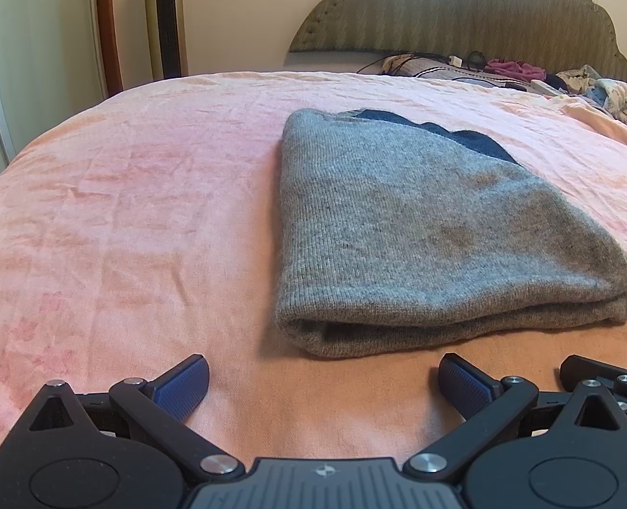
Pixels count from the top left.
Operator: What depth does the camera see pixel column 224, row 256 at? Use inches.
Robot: 7.8 inches
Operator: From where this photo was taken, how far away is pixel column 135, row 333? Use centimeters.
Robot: 15.5 centimeters
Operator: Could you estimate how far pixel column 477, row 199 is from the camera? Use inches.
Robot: 7.6 inches
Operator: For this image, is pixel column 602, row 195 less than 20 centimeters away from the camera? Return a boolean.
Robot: false
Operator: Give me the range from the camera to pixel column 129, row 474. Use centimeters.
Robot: 5.1 centimeters
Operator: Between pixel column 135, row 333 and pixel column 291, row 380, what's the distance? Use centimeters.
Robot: 8.1 centimeters
